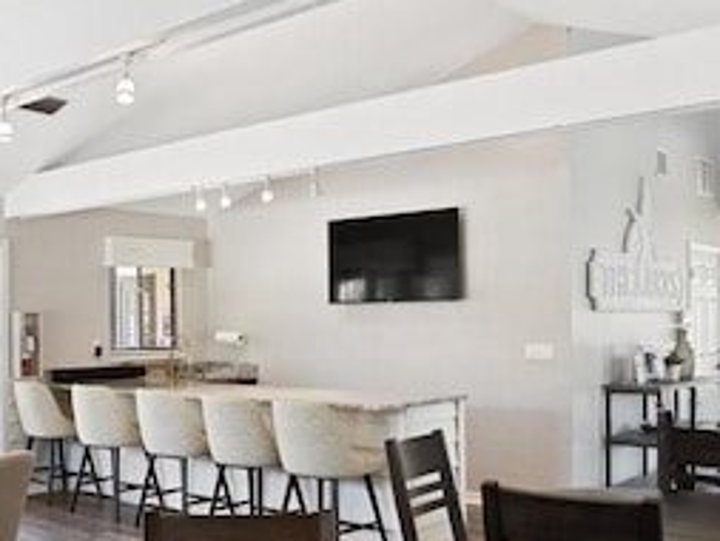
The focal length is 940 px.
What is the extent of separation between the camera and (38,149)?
22.3 feet

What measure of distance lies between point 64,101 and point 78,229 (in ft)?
5.50

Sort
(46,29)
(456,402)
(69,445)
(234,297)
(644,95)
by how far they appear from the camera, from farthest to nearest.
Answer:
(234,297) → (69,445) → (456,402) → (644,95) → (46,29)

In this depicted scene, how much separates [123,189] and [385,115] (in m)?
2.18

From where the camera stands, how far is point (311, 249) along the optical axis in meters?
8.44

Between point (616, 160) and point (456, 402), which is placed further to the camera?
point (616, 160)

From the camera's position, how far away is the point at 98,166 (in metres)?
6.72

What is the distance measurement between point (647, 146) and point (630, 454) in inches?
95.9

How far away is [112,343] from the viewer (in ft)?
26.3

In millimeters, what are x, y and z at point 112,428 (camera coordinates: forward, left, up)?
(5992, 1642, -1048)

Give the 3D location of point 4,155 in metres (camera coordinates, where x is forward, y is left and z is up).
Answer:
(6.72, 2.66, 0.87)

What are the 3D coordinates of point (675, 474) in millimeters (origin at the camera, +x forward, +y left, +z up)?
(3798, -1159, -779)

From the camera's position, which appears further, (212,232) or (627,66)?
(212,232)

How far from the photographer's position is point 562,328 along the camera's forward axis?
23.0 feet

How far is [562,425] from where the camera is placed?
694 cm

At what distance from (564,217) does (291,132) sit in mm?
2271

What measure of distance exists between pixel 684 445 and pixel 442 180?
13.8 ft

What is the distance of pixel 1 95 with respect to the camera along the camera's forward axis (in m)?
3.62

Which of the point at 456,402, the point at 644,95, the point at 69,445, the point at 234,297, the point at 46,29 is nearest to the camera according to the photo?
the point at 46,29

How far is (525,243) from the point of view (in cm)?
723

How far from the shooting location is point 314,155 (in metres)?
5.68

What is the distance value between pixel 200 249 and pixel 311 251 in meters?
1.26

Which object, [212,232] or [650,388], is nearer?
[650,388]
